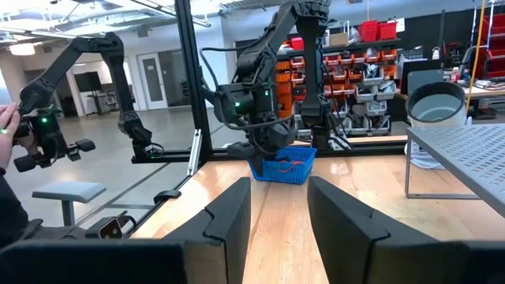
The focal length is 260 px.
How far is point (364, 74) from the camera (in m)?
2.13
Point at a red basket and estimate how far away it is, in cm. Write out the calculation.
Pixel: (368, 27)
Endpoints: (368, 21), (368, 41)
Apparent span = 41 - 21 = 20 px
Real span ≈ 15.6 cm
Depth = focal length × real span / apparent span = 260 × 15.6 / 20 = 202.8 cm
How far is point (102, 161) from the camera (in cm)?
343.6
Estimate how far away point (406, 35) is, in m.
3.87
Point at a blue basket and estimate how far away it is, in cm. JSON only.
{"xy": [301, 154], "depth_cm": 67.4}
